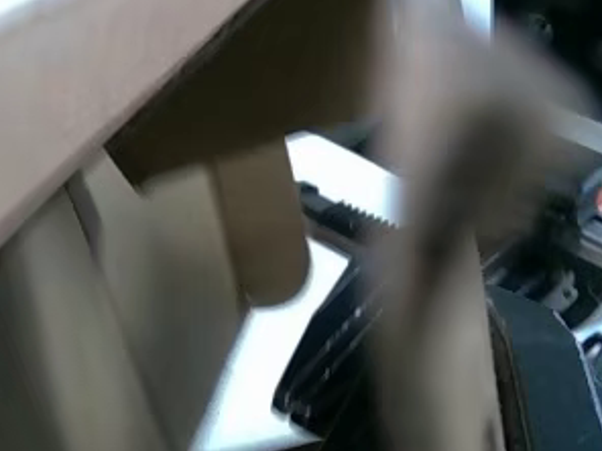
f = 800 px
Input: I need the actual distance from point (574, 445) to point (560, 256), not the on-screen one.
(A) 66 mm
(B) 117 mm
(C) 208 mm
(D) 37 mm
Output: (B)
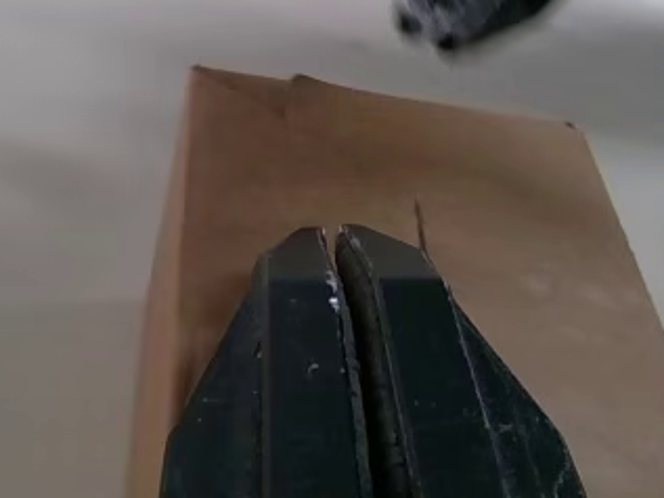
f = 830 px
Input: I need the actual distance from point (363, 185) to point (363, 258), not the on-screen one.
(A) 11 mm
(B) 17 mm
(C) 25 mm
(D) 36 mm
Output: (D)
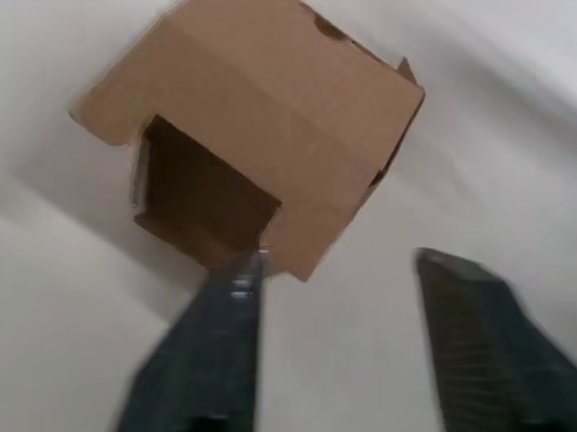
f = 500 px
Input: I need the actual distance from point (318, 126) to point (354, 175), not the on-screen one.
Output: 17 mm.
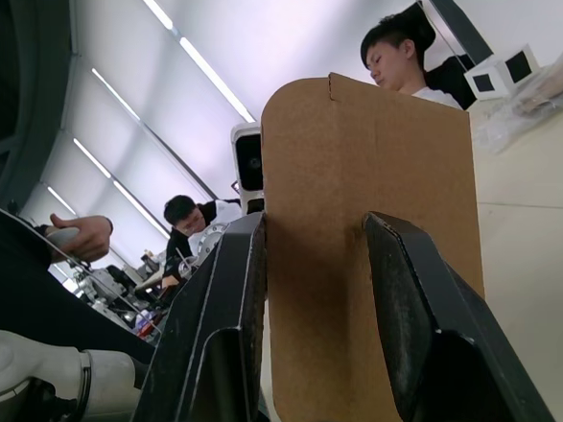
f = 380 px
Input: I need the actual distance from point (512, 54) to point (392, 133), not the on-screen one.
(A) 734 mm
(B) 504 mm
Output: (A)
